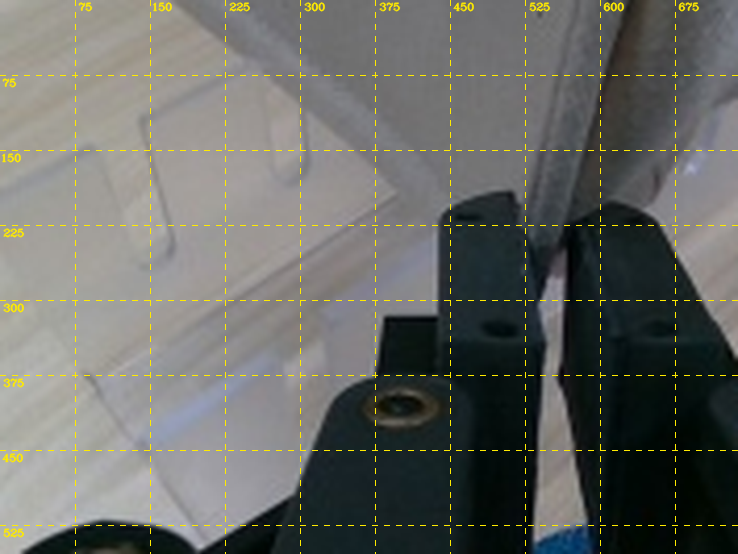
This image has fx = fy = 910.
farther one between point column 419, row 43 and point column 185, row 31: point column 185, row 31
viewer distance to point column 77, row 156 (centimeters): 18.6
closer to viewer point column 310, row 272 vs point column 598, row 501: point column 598, row 501
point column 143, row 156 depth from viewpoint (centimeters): 21.0
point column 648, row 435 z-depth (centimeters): 8.2
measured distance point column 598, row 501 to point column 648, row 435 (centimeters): 1.0
